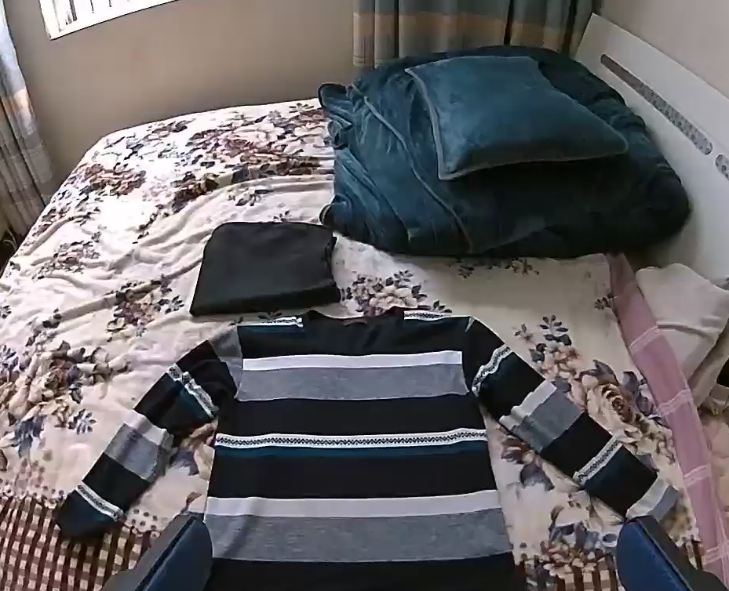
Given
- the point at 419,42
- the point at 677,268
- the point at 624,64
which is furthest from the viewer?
the point at 419,42

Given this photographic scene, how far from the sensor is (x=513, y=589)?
21.16 inches

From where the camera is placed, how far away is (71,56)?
1.607 metres

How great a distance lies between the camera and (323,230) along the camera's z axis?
1081mm

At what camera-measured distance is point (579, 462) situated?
0.673m

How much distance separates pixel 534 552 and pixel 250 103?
1.903 metres

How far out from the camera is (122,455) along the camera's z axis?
0.701 metres

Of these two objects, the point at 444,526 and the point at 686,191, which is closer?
the point at 444,526

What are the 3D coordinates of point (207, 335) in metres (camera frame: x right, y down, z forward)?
(-0.311, 0.071, 0.916)

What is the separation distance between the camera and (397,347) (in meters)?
0.869

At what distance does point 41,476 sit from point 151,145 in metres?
1.211

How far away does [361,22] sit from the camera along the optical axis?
62.25 inches

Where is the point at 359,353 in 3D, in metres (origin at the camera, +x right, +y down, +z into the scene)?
(-0.009, 0.105, 0.865)

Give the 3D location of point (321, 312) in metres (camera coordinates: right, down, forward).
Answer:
(-0.084, 0.032, 0.943)

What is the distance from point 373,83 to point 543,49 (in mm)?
595

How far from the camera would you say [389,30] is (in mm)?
1601

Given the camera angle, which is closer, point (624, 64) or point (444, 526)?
point (444, 526)

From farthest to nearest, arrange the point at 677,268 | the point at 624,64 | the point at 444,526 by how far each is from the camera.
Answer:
the point at 624,64
the point at 677,268
the point at 444,526

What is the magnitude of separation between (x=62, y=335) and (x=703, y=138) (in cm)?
153.4

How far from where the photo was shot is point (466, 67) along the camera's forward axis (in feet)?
4.068

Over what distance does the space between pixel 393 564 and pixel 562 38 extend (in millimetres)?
1793

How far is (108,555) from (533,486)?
0.677 m
